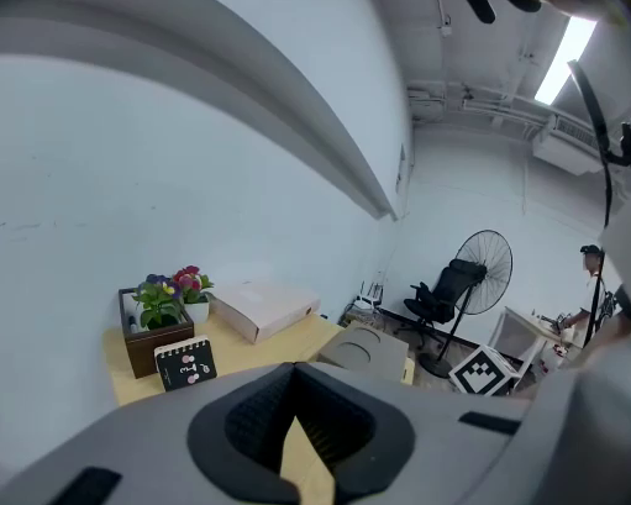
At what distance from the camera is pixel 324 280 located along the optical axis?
4.177 feet

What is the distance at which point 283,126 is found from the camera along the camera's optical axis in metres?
0.644

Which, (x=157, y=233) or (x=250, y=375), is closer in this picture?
(x=250, y=375)

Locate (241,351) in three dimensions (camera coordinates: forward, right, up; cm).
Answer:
(37.0, -16.8, -22.7)

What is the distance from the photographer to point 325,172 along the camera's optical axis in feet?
3.214

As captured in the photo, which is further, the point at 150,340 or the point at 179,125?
the point at 179,125

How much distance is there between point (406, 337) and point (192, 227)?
8.600 feet

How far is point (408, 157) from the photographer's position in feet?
7.584

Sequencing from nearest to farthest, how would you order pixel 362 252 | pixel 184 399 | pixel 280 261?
1. pixel 184 399
2. pixel 280 261
3. pixel 362 252

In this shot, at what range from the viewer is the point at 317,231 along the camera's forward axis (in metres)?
1.043

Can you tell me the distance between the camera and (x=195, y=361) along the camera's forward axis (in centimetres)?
25.3

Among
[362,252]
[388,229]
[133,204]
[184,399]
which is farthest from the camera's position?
[388,229]

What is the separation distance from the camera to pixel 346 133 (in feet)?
2.494

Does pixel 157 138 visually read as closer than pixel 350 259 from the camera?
Yes

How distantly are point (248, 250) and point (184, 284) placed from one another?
291mm

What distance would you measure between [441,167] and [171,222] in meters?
3.242

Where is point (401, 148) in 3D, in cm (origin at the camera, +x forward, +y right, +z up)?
(193.6, 98.4, 117.6)

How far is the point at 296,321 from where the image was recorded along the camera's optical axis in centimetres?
55.1

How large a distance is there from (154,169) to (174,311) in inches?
12.92

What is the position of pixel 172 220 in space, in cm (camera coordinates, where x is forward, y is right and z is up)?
(38.8, -35.4, 9.0)

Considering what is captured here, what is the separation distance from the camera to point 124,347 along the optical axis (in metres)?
0.234

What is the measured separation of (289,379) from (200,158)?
0.542 metres

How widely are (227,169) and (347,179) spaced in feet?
2.996
